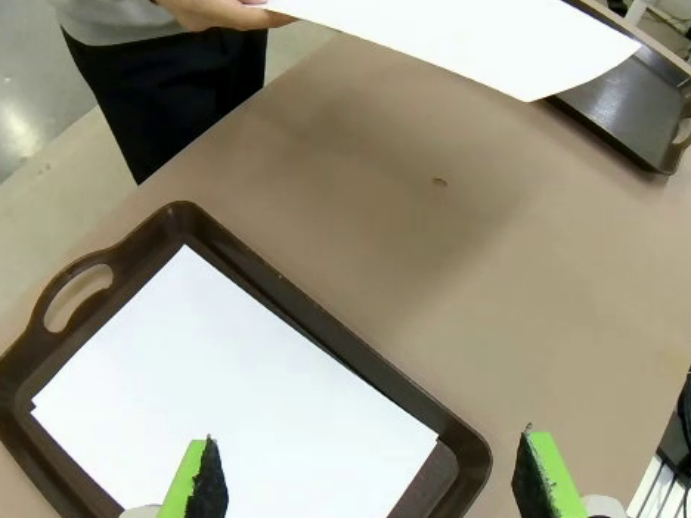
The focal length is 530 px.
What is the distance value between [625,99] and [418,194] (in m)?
0.402

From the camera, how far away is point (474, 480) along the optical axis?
16.50 inches

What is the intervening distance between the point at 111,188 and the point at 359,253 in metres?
1.249

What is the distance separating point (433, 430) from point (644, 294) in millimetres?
306

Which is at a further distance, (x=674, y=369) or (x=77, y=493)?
(x=674, y=369)

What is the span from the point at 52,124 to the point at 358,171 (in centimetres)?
151.6

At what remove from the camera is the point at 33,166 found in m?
1.532

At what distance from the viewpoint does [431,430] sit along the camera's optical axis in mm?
446

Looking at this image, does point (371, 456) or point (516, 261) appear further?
point (516, 261)

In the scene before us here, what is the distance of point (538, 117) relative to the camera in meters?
0.657

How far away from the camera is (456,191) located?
1.900ft

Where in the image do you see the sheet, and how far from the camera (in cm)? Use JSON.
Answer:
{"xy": [226, 425], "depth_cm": 43.0}

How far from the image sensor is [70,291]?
0.469m

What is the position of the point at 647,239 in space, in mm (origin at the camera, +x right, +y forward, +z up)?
(371, 584, 30)

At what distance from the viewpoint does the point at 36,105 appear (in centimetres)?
166.0

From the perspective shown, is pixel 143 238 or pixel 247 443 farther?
pixel 143 238

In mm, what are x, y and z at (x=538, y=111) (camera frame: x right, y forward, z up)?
(255, 663, 201)

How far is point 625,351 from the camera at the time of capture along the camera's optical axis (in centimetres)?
50.7
